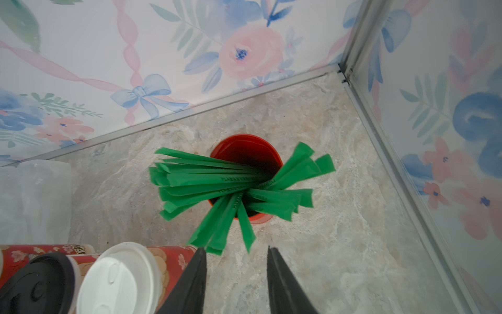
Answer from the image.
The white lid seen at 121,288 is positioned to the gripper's left.
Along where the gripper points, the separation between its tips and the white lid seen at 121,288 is 4 centimetres.
